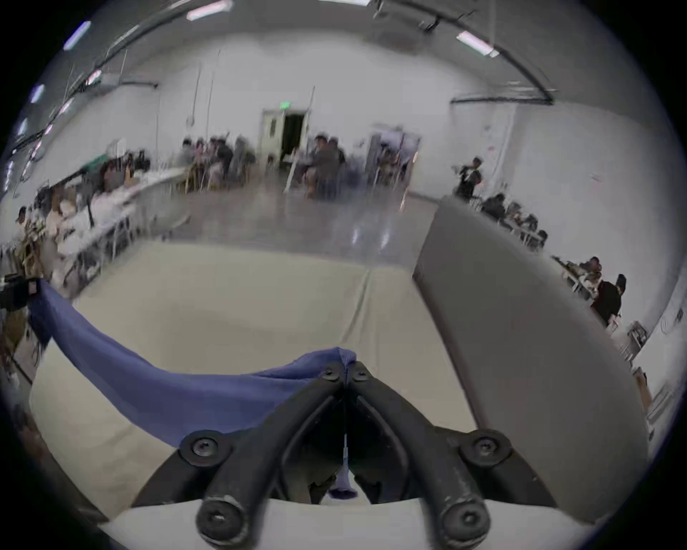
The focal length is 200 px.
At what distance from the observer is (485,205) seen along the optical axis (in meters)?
3.44

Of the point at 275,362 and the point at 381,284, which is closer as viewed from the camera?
the point at 275,362

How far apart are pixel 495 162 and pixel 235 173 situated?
782.3 cm

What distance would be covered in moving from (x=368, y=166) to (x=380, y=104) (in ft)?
7.11

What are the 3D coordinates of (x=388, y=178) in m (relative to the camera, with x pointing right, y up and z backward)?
(1.532, 3.305, -6.328)

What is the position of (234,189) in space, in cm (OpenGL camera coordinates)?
(-248.9, 196.4, -396.2)

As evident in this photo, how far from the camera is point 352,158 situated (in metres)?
5.73

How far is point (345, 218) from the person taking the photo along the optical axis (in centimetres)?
342.2

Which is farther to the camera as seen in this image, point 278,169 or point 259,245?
point 278,169

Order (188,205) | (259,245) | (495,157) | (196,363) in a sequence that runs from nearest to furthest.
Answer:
(196,363)
(259,245)
(188,205)
(495,157)

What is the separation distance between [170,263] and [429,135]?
7526 millimetres

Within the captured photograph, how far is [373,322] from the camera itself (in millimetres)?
834

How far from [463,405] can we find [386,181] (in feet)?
22.91

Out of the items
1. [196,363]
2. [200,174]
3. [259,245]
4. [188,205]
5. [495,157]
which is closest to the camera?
[196,363]

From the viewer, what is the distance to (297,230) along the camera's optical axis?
8.838ft

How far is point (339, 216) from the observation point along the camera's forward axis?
3.46 meters

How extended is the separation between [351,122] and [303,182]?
10.215ft

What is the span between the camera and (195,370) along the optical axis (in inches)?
19.65

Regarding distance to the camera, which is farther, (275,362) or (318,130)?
(318,130)

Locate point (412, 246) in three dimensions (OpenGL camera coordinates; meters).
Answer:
(1.079, 0.446, -3.032)

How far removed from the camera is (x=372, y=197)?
5.23 m

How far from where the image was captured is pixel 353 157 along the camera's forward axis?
5.81m

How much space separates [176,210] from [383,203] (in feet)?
15.01
